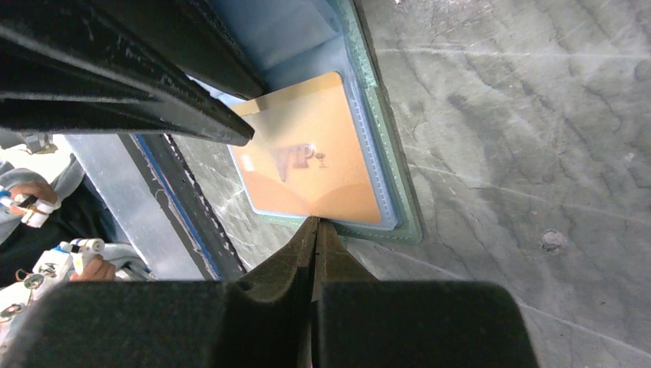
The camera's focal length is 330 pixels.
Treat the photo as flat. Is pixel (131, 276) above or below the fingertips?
below
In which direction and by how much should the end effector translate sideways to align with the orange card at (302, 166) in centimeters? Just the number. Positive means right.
-0.6
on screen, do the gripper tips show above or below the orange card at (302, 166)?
below
